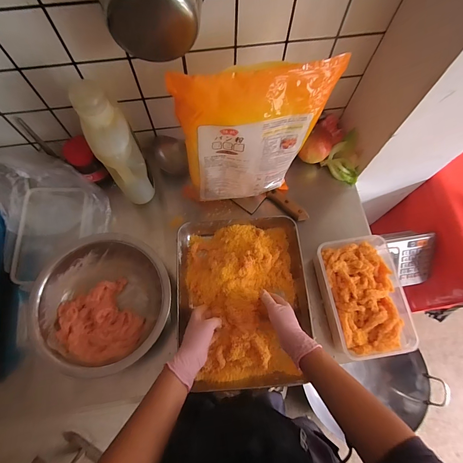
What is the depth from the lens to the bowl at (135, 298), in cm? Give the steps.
Edge pixels: (102, 233), (101, 377)
True span across the line of sight ≈ 31.2 cm
Span in the image = √((102 - 101)² + (377 - 233)²) = 144 px
Focal length ≈ 290 px
Depth = focal length · true span / span in the image = 290 · 31.2 / 144 = 62.8 cm
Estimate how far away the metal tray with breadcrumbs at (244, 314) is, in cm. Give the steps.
Edge pixels: (244, 221), (244, 389)
True span across the line of sight ≈ 37.1 cm
Span in the image = 389 - 221 = 168 px
Depth = focal length · true span / span in the image = 290 · 37.1 / 168 = 64.0 cm
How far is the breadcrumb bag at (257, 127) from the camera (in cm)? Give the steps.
Edge pixels: (166, 73), (343, 73)
True span across the line of sight ≈ 33.8 cm
Span in the image = 343 - 166 = 177 px
Depth = focal length · true span / span in the image = 290 · 33.8 / 177 = 55.4 cm
